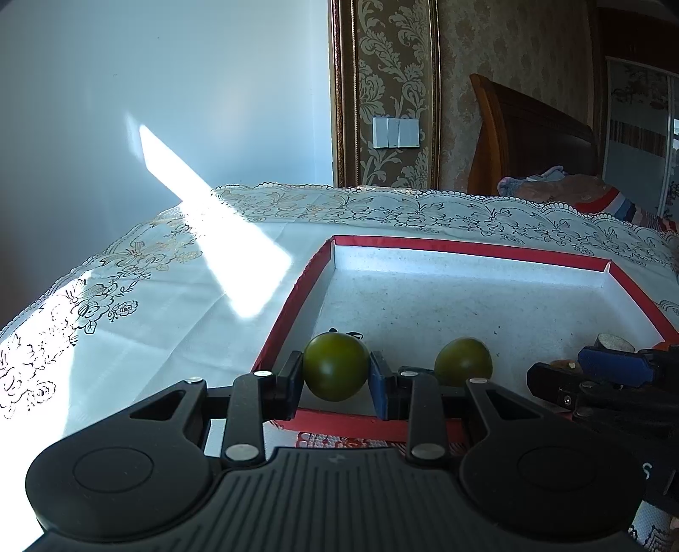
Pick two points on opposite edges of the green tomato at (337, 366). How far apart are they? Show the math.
Real size ≈ 3.2 cm
Opposite edges: (336, 402), (338, 332)
Size in pixels = √((338 - 336)² + (402 - 332)²) = 70 px
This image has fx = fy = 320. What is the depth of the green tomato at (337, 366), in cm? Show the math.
Depth = focal length × real size / size in pixels = 320 × 3.2 / 70 = 14.6 cm
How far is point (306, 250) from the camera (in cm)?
35.7
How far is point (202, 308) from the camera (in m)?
0.26
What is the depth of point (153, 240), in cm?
40.4
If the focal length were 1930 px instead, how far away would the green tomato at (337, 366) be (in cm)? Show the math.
Depth = focal length × real size / size in pixels = 1930 × 3.2 / 70 = 88.2 cm
